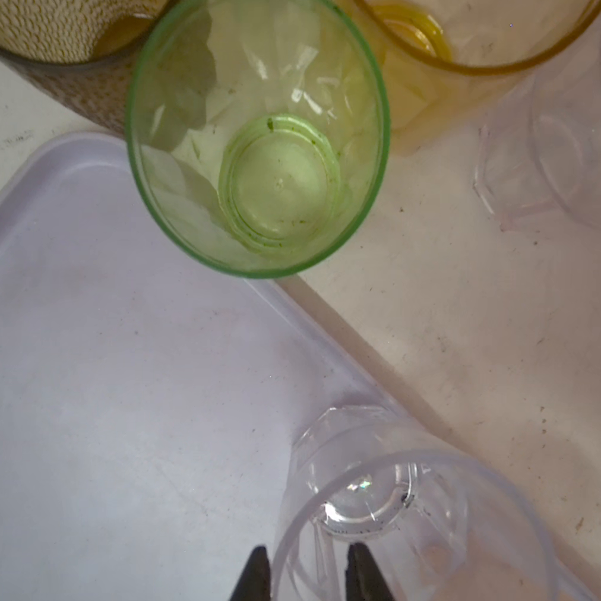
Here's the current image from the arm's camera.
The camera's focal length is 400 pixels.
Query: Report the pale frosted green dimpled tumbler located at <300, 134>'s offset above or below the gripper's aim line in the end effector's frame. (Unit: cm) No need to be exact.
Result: 8 up
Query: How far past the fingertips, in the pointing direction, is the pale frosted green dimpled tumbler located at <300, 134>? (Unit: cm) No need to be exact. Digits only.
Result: 14
